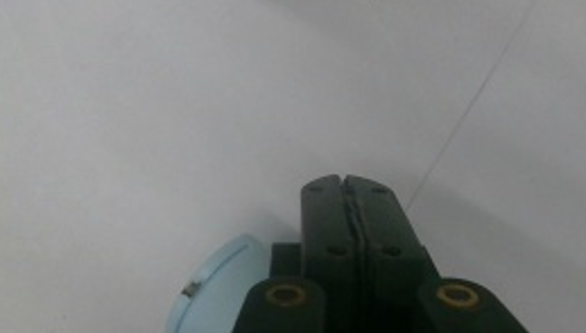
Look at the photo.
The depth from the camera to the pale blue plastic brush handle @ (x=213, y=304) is 3.5 inches.
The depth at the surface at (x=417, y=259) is 3.1 inches.
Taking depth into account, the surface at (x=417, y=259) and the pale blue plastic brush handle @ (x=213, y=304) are 1.5 inches apart.
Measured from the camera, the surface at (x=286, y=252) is 3.7 inches away.
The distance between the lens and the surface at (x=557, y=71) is 5.0 inches.
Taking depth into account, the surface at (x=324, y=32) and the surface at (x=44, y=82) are 3.2 inches apart.
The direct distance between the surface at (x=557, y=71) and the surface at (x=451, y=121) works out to 1.2 inches.
